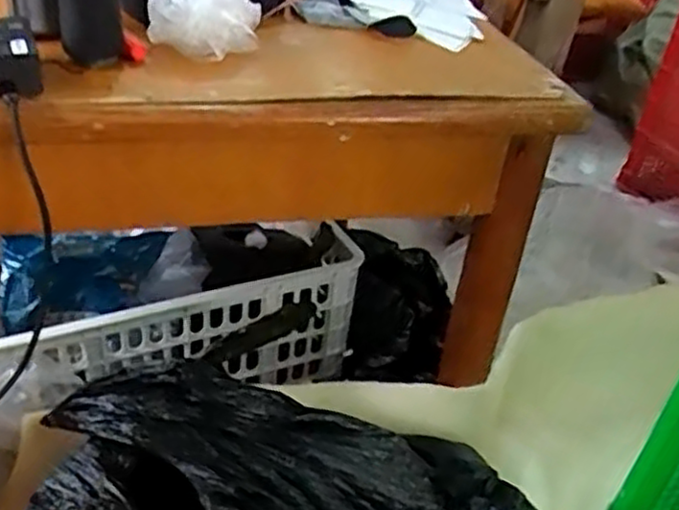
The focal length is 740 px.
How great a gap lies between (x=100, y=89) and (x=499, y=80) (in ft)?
1.102

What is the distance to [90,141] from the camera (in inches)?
21.60

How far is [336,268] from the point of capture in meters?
0.959

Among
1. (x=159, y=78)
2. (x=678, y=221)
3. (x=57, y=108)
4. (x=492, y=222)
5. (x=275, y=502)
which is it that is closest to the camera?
(x=57, y=108)

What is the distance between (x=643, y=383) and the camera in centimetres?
109.9

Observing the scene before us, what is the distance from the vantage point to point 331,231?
984 millimetres

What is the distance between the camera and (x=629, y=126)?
79.40 inches

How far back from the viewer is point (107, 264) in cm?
86.8

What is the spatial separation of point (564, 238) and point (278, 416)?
81.2cm

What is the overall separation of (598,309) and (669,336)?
113 millimetres

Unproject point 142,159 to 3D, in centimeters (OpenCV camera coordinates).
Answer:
(-15.3, -7.3, 57.4)

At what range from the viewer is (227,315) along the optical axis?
0.907 meters

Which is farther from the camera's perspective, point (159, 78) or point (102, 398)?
point (102, 398)

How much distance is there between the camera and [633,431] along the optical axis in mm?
1011

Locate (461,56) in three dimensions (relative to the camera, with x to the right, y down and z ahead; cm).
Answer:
(11.1, -18.1, 70.2)

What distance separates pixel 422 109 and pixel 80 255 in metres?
0.447

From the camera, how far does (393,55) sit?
2.288ft

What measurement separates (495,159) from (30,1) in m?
0.406

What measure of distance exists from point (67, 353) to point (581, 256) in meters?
0.908

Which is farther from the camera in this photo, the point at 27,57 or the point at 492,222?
the point at 492,222

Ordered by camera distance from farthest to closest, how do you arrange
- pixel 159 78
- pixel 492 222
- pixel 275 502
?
1. pixel 492 222
2. pixel 275 502
3. pixel 159 78

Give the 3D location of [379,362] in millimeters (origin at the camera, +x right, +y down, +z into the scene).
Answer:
(54, 149, 1019)

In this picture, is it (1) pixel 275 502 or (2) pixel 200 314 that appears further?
(2) pixel 200 314
